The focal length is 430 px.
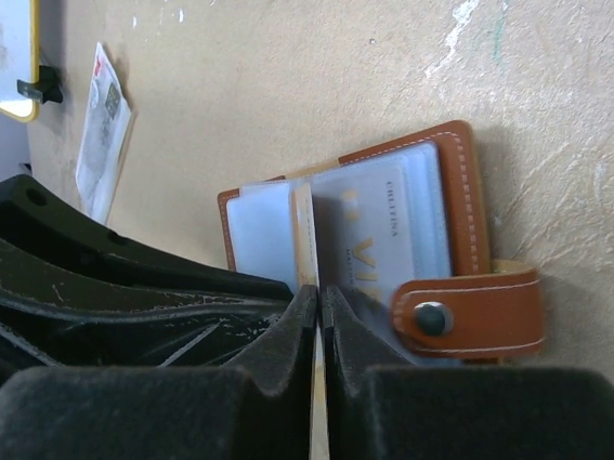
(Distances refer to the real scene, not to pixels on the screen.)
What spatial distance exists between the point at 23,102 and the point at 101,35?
164 mm

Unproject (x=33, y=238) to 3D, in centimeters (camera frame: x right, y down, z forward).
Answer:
(-9.9, 0.3, 15.6)

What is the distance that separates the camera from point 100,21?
1.172ft

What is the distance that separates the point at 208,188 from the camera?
0.864 ft

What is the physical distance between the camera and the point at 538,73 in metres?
0.117

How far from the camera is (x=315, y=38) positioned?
179 mm

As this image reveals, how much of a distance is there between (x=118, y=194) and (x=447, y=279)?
0.345 meters

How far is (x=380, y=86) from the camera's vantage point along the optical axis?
0.517 ft

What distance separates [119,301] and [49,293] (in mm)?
23

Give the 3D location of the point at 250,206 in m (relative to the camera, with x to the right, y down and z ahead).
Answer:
(-0.028, -0.012, 0.216)

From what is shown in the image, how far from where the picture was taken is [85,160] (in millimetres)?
427

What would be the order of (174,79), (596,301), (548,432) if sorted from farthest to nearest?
(174,79) → (596,301) → (548,432)

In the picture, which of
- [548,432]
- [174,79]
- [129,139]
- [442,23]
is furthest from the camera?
[129,139]

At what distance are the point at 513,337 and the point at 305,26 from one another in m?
0.147

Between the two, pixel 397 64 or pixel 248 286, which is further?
pixel 248 286

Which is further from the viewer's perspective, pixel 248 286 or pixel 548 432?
pixel 248 286

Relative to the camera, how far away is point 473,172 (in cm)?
12.2

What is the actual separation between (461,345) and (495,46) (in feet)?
0.288

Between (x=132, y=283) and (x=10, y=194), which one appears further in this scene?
(x=132, y=283)

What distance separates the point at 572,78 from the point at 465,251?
0.177ft

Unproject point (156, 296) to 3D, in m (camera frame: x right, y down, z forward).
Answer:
(-0.058, 0.025, 0.163)

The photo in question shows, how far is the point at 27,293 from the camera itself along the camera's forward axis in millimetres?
132

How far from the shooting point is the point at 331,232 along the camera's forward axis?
0.536 feet
